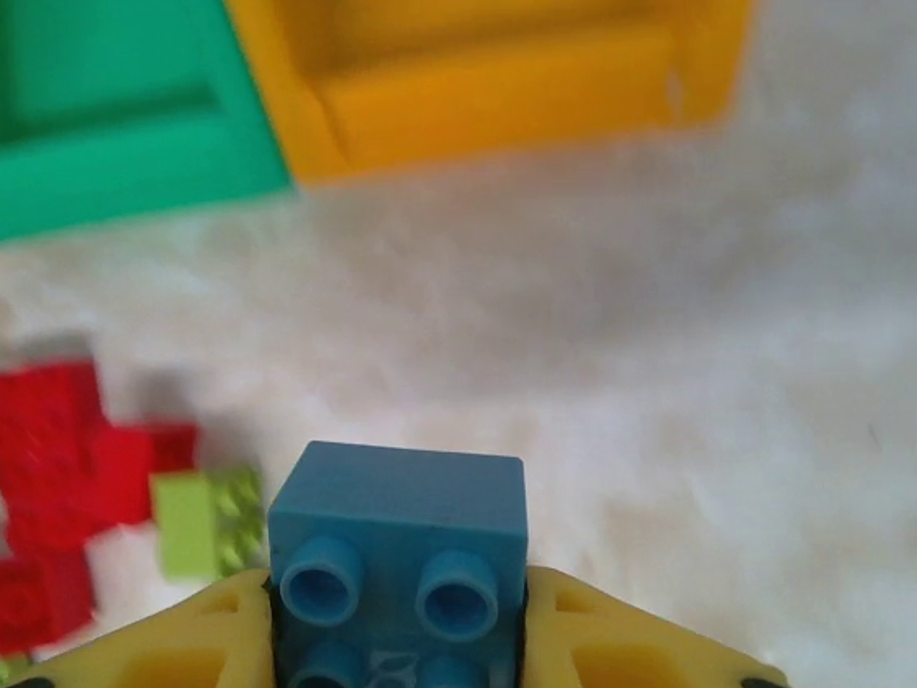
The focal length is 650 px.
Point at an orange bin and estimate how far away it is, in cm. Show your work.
Pixel: (490, 67)
Endpoints: (254, 72), (736, 72)
Size in the image = 736 − 254 = 482 px
True size ≈ 12.1 cm
Depth = focal length × true size ÷ size in the image = 650 × 12.1 ÷ 482 = 16.3 cm
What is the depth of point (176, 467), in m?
0.21
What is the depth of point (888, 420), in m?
0.19
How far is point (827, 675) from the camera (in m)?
0.19
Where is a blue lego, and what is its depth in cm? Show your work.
Pixel: (400, 543)
Endpoints: (275, 597), (523, 597)
Size in the image = 523 − 275 = 248 px
True size ≈ 3.1 cm
Depth = focal length × true size ÷ size in the image = 650 × 3.1 ÷ 248 = 8.1 cm
